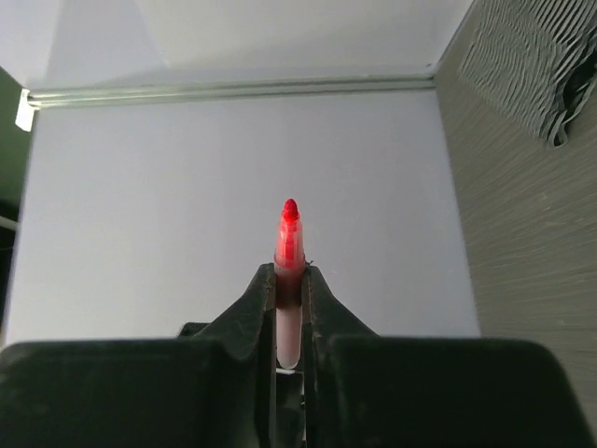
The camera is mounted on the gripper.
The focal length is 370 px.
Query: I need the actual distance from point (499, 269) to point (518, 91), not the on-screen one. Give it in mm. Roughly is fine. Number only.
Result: 278
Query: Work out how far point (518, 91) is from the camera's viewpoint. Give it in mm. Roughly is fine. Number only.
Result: 514
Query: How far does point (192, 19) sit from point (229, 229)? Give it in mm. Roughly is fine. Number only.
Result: 409
